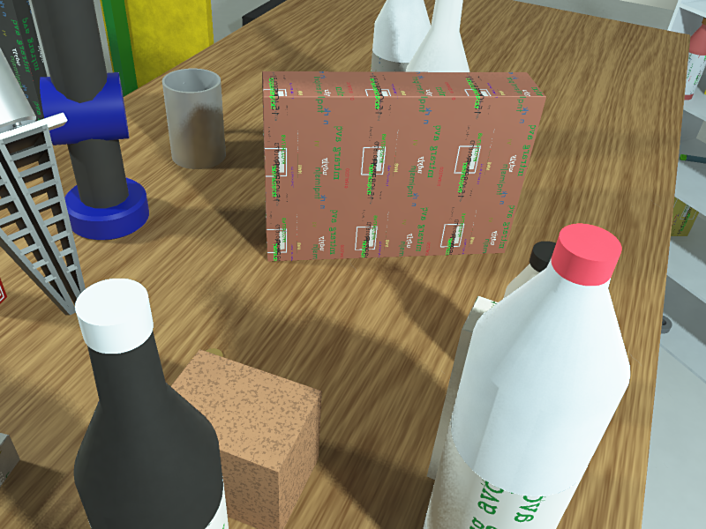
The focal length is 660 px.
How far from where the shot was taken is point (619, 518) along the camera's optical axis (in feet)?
1.81

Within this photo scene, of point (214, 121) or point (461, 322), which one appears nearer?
point (461, 322)

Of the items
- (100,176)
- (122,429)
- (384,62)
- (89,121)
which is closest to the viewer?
(122,429)

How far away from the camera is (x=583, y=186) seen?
3.131 feet

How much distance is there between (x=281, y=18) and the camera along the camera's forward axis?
4.572 ft

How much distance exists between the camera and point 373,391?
64.1 cm

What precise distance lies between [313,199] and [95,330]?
0.47 meters

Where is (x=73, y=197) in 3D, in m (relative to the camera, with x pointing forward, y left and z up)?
(0.795, 0.335, 0.080)

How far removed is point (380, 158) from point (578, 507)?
0.39 meters

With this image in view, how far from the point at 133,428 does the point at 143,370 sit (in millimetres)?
36

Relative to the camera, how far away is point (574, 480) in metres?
0.39

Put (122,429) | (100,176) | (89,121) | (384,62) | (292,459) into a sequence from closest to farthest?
(122,429) → (292,459) → (89,121) → (100,176) → (384,62)

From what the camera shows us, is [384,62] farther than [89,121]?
Yes

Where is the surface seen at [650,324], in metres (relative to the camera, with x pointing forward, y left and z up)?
(0.739, -0.333, -0.067)

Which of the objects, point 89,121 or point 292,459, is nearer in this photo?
point 292,459

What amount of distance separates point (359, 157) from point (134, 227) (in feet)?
0.97

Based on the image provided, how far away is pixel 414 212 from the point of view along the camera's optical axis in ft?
2.50

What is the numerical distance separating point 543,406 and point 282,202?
449mm

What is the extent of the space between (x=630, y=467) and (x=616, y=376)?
0.30 m

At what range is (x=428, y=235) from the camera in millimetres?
787

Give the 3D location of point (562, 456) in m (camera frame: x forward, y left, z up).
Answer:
(0.365, -0.116, -0.106)

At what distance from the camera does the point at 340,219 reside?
754 millimetres

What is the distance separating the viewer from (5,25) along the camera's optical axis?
1.88 m
